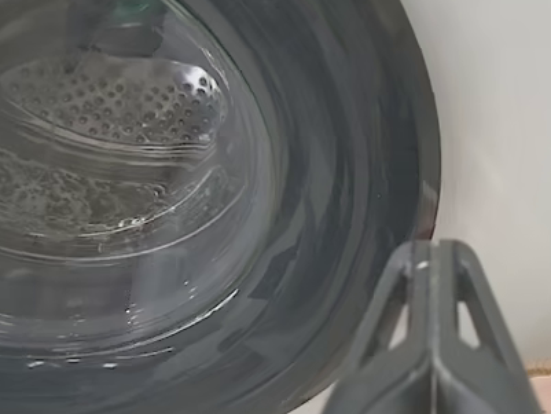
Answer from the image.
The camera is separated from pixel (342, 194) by 17.2in.
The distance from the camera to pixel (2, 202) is 20.7in.
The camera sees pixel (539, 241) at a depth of 18.4in.
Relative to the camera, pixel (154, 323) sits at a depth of 20.4in.
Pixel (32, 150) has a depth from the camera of 19.8in.
